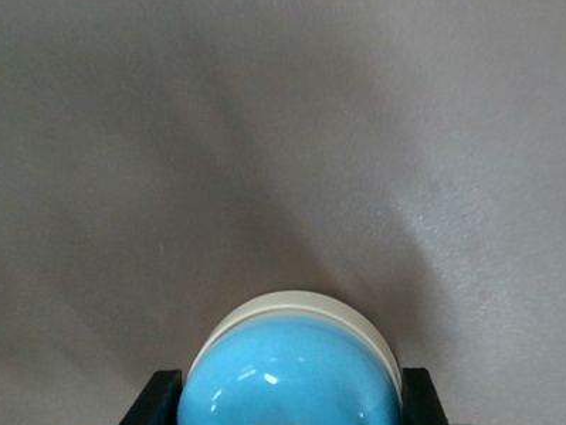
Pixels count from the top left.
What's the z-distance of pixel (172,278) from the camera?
161mm
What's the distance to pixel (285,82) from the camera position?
150mm
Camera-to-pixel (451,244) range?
156mm
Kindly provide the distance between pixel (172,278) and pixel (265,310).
31mm
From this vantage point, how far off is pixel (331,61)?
149mm
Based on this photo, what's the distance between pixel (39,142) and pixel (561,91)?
146mm
